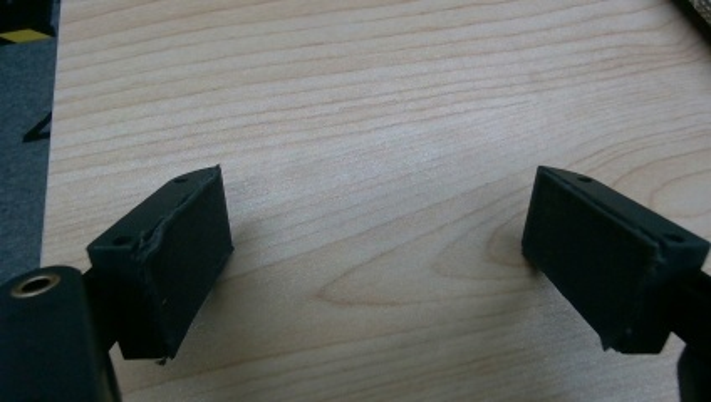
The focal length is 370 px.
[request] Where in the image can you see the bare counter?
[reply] (x=378, y=108)
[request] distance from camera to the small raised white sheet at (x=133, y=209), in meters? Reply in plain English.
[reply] I'd need a view that shows the small raised white sheet, and this one doesn't.
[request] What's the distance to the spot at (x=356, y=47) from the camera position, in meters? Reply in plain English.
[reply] The spot at (x=356, y=47) lies at roughly 0.132 m from the camera.
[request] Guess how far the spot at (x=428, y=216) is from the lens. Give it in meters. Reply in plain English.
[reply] The z-distance from the camera to the spot at (x=428, y=216) is 0.106 m.
